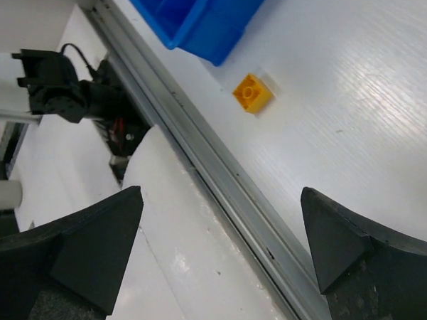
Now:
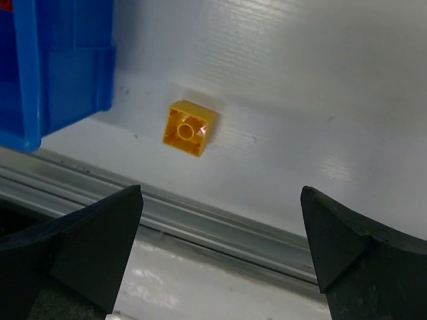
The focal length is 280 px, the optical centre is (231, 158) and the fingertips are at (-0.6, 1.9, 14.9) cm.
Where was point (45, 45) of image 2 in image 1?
[209, 4]
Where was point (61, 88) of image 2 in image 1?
[202, 32]
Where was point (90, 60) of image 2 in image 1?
[226, 30]
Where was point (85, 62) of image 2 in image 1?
[222, 29]
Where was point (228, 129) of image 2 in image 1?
[274, 108]
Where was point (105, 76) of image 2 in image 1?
[227, 45]
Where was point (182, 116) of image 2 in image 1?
[251, 82]
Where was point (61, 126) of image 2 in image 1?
[189, 51]
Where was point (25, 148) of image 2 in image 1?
[167, 47]
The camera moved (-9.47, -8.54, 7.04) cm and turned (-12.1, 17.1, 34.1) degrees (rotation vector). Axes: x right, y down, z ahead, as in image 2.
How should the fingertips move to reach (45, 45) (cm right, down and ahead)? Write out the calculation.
Match in image 1: (209, 4)
Lens distortion: small
With the camera's turn undone = (209, 4) rotated by (12.1, -17.1, -34.1) degrees = (-18, -28)
Parallax in y = -28 - 45 = -73 px
Pixels from centre = -28 - 158 = -186 px
Depth = (focal length × move down - pixels from centre × move ahead) / parallax = (280 × (-8.54) - (-186) × 7.04) / (-73) = (-2391.2 - (-1309.44)) / (-73) = -1081.76 / (-73) = 14.8 cm
Right of the camera ≈ -10.0 cm
Down from the camera ≈ -6.0 cm
Offset = (right, down, depth) - fingertips = (-10.0, -6.0, 14.8) - (-0.6, 1.9, 14.9) = (-9.4, -7.9, -0.1) cm
Would the fingertips close on that exact spot? no
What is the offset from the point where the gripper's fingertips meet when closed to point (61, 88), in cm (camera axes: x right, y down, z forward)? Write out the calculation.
Match in image 1: (202, 32)
Lens distortion: small
With the camera's turn undone = (202, 32) rotated by (12.1, -17.1, -34.1) degrees = (0, 11)
Parallax in y = 11 - 88 = -77 px
Pixels from centre = 11 - 158 = -147 px
Depth = (focal length × move down - pixels from centre × move ahead) / parallax = (280 × (-8.54) - (-147) × 7.04) / (-77) = (-2391.2 - (-1034.88)) / (-77) = -1356.32 / (-77) = 17.6 cm
Right of the camera ≈ -10.8 cm
Down from the camera ≈ -4.5 cm
Offset = (right, down, depth) - fingertips = (-10.8, -4.5, 17.6) - (-0.6, 1.9, 14.9) = (-10.2, -6.4, 2.7) cm
Would the fingertips close on that exact spot? no
